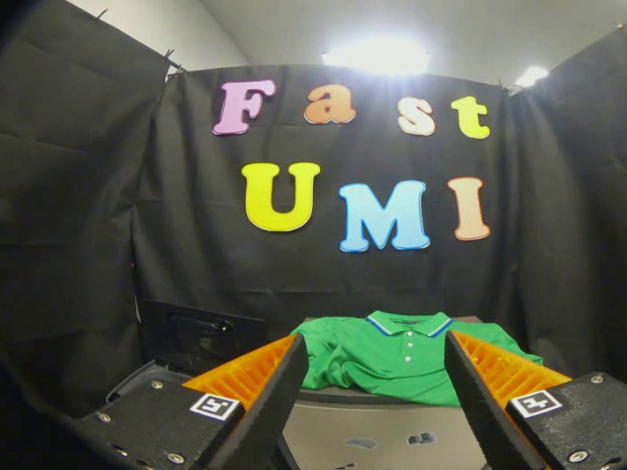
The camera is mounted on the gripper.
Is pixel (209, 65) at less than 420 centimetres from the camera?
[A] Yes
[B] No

[A]

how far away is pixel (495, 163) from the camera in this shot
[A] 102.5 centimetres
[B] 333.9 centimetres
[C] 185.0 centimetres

[A]

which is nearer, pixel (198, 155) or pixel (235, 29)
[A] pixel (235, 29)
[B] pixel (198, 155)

[B]

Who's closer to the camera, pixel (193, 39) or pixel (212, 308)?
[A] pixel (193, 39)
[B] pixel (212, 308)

[B]

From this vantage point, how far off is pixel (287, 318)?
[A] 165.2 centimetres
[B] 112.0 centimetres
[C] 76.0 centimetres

[B]

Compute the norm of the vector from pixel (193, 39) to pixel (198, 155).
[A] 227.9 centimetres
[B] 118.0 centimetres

[B]

